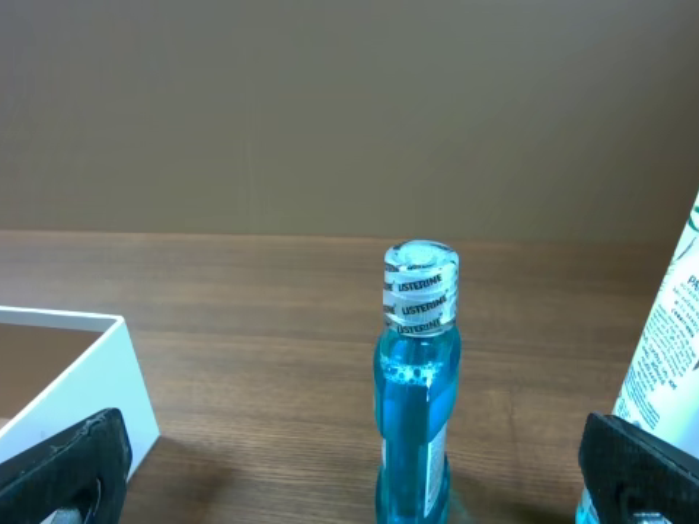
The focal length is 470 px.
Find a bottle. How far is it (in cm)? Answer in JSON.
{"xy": [418, 351], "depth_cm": 19.3}
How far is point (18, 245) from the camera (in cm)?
63.2
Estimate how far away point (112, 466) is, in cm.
8.7
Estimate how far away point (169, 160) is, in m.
0.60
